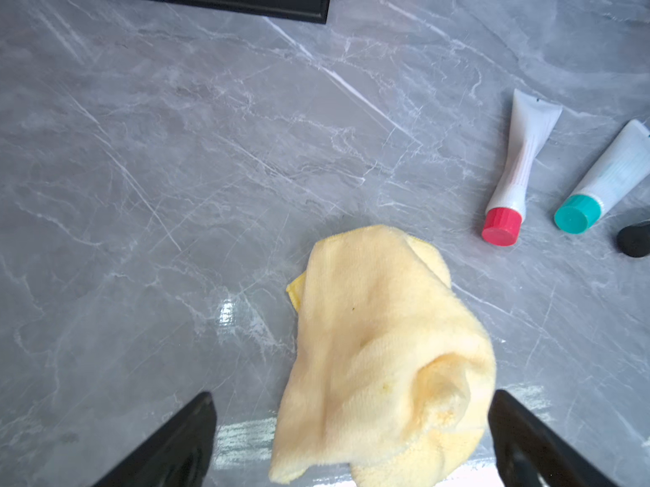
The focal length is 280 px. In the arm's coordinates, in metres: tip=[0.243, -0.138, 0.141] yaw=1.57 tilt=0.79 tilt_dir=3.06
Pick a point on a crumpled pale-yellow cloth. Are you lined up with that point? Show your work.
Crumpled pale-yellow cloth: at (378, 348)
Spot straight below the gripper: (345, 379)
Offset right in the picture ~ 0.020 m
Offset up in the picture ~ 0.017 m
Picture right, in the arm's axes = (cos(yaw), sin(yaw)) = (cos(1.57), sin(1.57)) = (0.001, 1.000)
Picture up, in the arm's axes = (-sin(yaw), cos(yaw)) = (-1.000, 0.001)
Move = offset right * picture right + offset up * picture up = 0.020 * (0.001, 1.000) + 0.017 * (-1.000, 0.001) = (-0.017, 0.020) m
Target = tip + move = (0.243, -0.138) + (-0.017, 0.020) = (0.226, -0.118) m
Distance to move = sqrt((-0.017)**2 + 0.020**2) = 0.026 m
Lined up (within 0.02 m)? 0.026 >= 0.02, so no
